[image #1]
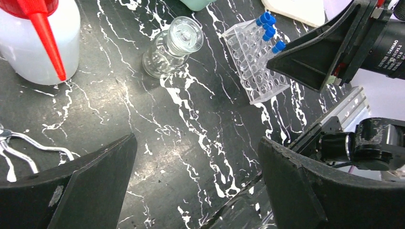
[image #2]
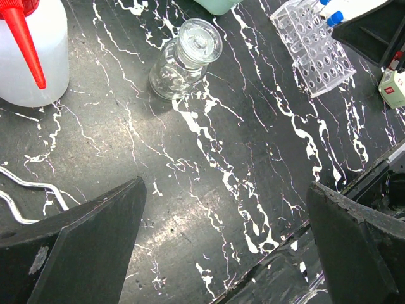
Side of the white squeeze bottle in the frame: left.
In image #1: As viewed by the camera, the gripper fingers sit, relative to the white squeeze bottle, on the right.
